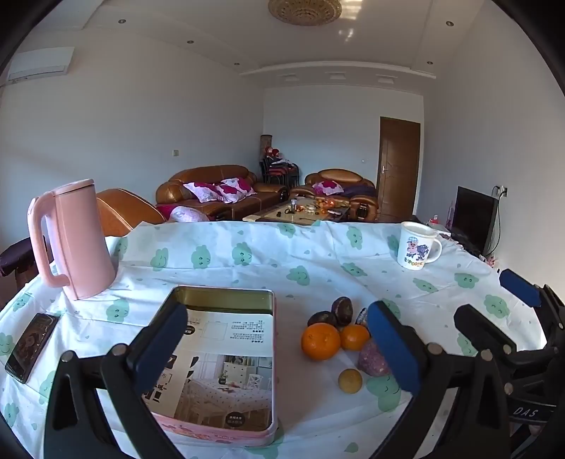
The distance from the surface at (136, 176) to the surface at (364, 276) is 267 cm.
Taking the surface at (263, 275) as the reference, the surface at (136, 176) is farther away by 170 cm.
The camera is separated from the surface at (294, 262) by 47 cm.
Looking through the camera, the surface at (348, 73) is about 295 cm away.
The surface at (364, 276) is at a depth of 42 cm.
